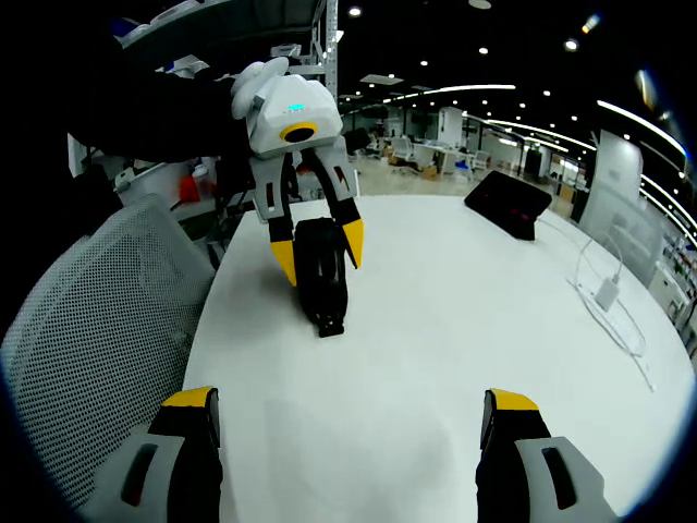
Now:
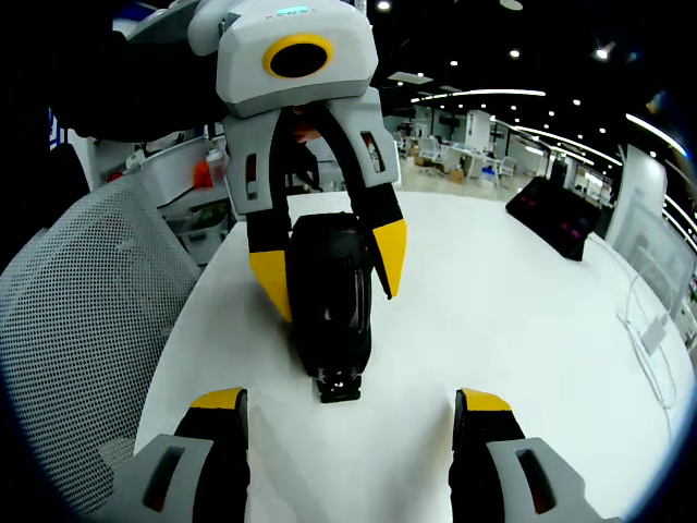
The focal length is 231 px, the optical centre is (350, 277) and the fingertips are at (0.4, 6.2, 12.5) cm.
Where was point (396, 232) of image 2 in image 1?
[357, 227]
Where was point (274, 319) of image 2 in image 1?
[283, 290]
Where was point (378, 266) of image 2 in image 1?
[347, 248]
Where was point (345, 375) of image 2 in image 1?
[333, 317]
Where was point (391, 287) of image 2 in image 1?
[356, 260]
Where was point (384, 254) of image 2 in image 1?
[350, 240]
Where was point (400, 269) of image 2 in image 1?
[360, 249]
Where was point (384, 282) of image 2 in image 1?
[352, 258]
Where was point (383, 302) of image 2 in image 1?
[353, 270]
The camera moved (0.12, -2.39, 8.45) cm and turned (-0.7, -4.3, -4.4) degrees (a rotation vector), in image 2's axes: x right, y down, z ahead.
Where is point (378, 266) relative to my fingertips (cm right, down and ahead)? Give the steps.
In image 1: (347, 248)
Lens distortion: small
Corrected for the turn = (347, 248) rotated by (0.7, 4.3, 4.4) degrees = (367, 246)
Disparity in y = 246 - 266 = -20 px
Pixels from centre = 246 - 277 = -31 px
Depth = (focal length * move down - pixels from centre * move ahead) / disparity = (231 * (-2.39) - (-31) * 8.45) / (-20) = (-552.09 - (-261.95)) / (-20) = -290.14 / (-20) = 14.5 cm
Right of the camera = (x - centre x) * depth / focal length = (378 - 350) * 14.5 / 231 = 1.8 cm
Down from the camera = (y - centre y) * depth / focal length = (266 - 277) * 14.5 / 231 = -0.7 cm
Offset = (right, down, depth) - fingertips = (1.8, -0.7, 14.5) - (0.4, 6.2, 12.5) = (1.4, -6.9, 2.0) cm
Would closing now pinch that exact spot? no
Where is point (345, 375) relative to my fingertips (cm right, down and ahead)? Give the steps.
In image 1: (333, 317)
Lens distortion: too large to triangulate
Depth by eye ~ 12.5 cm
Right of the camera ~ -0.3 cm
Down from the camera ~ 5.6 cm
Offset = (right, down, depth) - fingertips = (-0.3, 5.6, 12.5) - (0.4, 6.2, 12.5) = (-0.7, -0.6, 0.0) cm
Would closing now pinch that exact spot? yes
